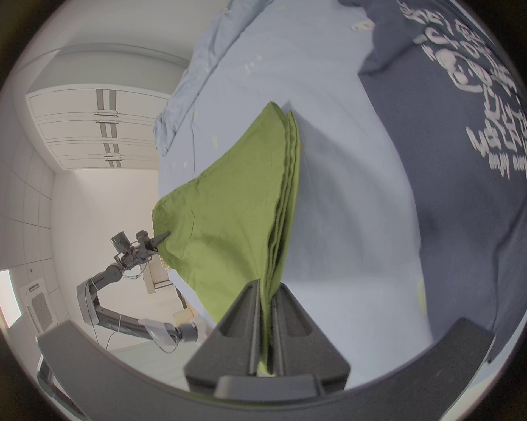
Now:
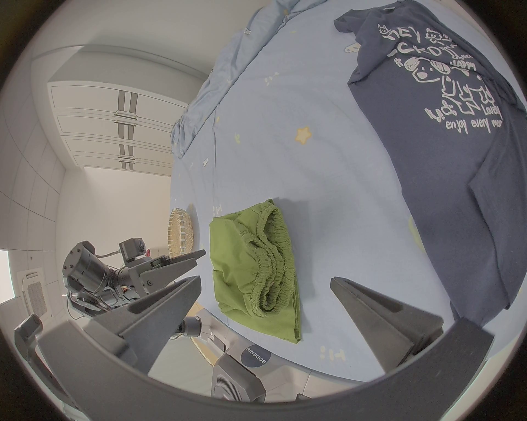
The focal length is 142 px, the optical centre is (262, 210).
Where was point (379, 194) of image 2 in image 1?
[389, 248]
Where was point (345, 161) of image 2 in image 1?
[350, 194]
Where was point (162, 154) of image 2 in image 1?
[149, 148]
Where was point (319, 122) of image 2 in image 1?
[314, 129]
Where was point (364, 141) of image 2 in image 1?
[379, 167]
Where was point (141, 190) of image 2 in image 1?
[131, 186]
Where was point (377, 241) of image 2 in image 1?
[375, 300]
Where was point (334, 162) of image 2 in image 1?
[333, 193]
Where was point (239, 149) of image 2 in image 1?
[217, 155]
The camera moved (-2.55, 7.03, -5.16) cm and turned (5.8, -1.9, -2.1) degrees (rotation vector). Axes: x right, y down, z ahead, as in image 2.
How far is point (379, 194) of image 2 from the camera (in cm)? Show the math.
Match in image 1: (389, 248)
Lens distortion: too large to triangulate
Depth ≈ 14.8 cm
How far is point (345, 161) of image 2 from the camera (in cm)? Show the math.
Match in image 1: (350, 194)
Lens distortion: too large to triangulate
Depth ≈ 18.2 cm
